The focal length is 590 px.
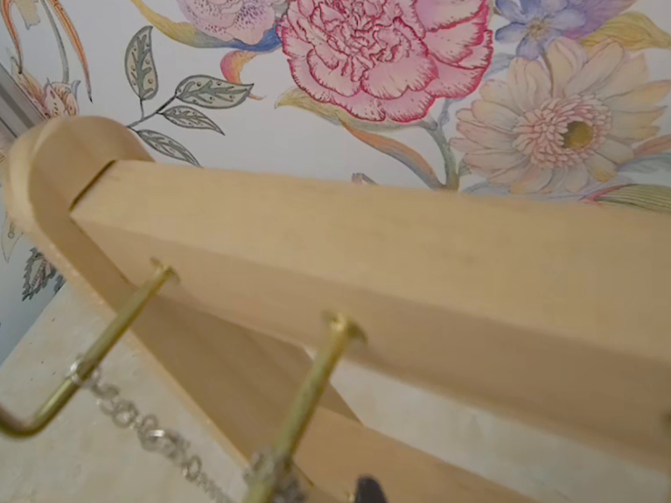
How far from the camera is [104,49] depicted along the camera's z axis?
1.641 feet

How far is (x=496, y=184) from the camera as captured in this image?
1.395ft

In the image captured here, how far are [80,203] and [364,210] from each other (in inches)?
2.53

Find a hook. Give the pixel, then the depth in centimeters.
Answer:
[308,406], 8.0 centimeters

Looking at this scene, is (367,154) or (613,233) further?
(367,154)

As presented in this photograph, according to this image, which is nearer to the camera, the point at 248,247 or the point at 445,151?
the point at 248,247

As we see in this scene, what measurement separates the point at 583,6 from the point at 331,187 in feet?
0.930

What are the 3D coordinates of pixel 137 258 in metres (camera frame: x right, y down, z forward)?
(-0.036, 0.001, 0.107)

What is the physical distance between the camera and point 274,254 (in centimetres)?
7.9

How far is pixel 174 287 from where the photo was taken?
10.7cm

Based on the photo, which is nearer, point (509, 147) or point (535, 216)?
point (535, 216)

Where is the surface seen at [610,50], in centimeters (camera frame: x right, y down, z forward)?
(15.1, -10.5, 31.7)

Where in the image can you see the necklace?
(153, 436)

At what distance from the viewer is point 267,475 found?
7.8 centimetres

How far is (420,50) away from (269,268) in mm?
319

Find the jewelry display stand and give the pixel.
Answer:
(594,301)

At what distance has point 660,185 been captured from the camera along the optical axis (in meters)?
0.368

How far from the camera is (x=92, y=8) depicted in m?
0.466

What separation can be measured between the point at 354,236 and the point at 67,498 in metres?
0.459

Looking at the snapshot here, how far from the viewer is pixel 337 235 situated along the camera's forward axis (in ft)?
0.247
